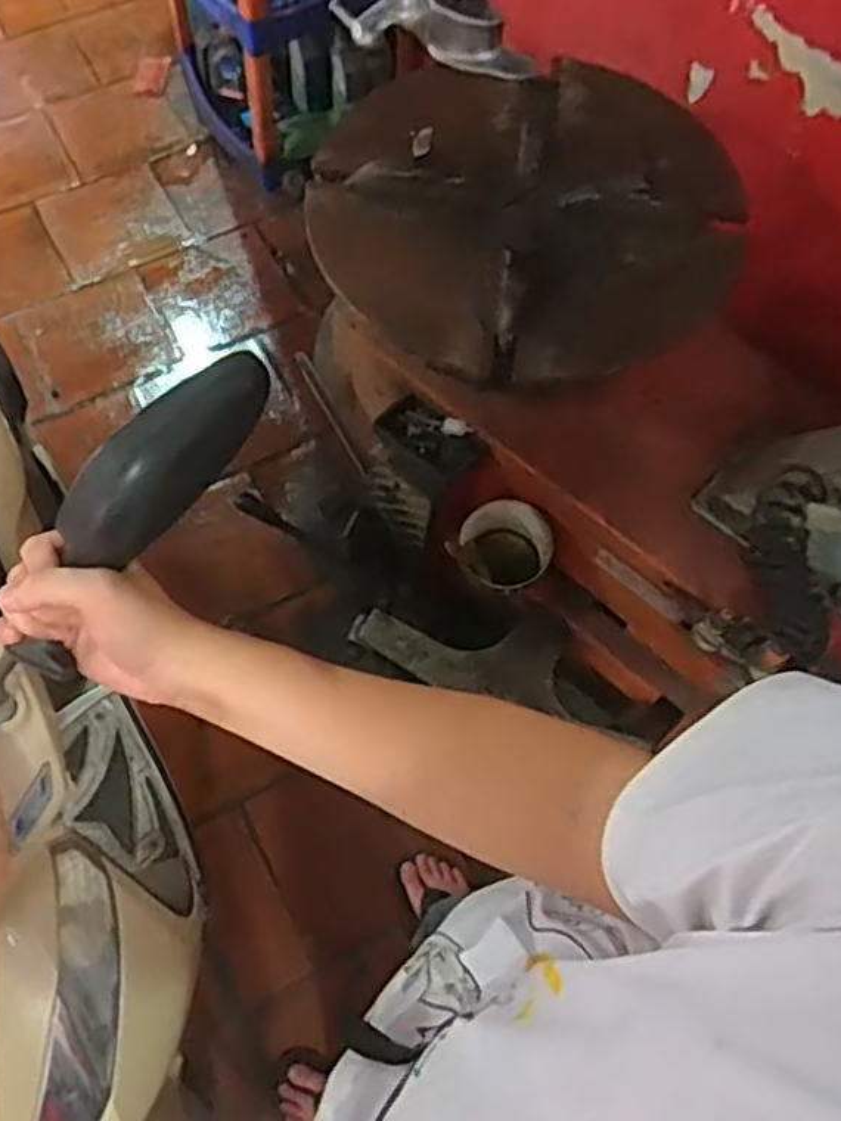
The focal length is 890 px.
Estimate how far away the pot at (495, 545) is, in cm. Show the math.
Edges: (448, 547), (555, 547)
True size: about 15.2 cm
Apparent size = 555 - 448 = 107 px
Depth = focal length * true size / apparent size = 890 * 15.2 / 107 = 126.4 cm
